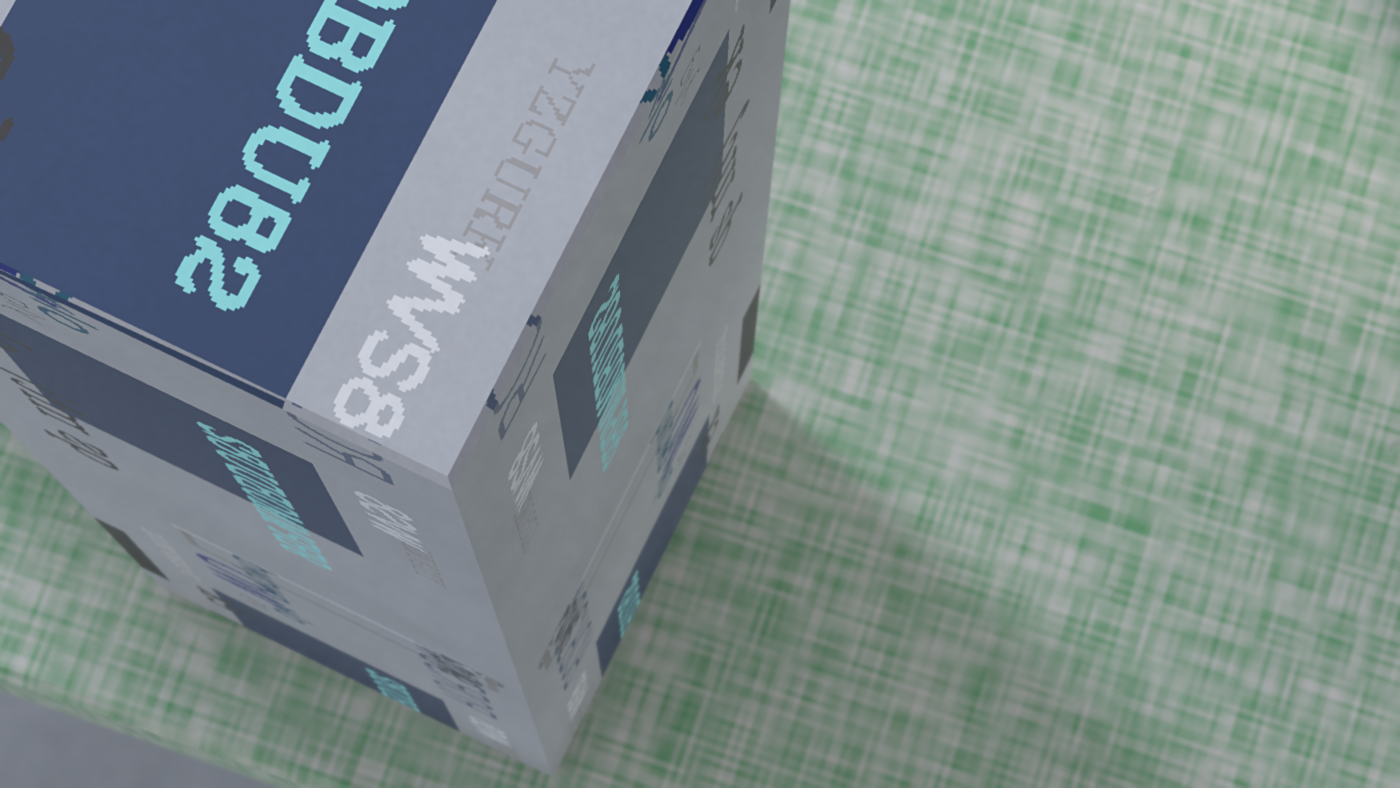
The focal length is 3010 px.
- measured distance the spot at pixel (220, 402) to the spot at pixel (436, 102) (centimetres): 3.4
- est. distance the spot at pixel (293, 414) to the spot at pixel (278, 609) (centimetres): 17.0
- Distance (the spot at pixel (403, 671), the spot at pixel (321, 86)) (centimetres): 17.3
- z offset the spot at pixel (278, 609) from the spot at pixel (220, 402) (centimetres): 15.3
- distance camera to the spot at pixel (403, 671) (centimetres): 42.2
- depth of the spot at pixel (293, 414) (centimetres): 25.6
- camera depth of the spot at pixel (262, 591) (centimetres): 40.9
